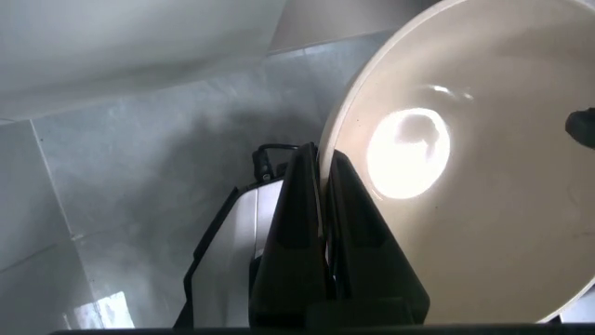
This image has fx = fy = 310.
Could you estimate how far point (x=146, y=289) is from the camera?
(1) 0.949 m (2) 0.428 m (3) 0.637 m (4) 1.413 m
(3)
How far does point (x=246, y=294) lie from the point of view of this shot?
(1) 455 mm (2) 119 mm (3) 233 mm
(1)
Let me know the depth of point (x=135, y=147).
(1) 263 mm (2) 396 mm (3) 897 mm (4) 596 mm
(4)
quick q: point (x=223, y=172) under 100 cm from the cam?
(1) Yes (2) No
(1)
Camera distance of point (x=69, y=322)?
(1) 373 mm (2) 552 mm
(2)
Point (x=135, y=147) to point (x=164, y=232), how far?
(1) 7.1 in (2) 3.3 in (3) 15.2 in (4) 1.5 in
(1)
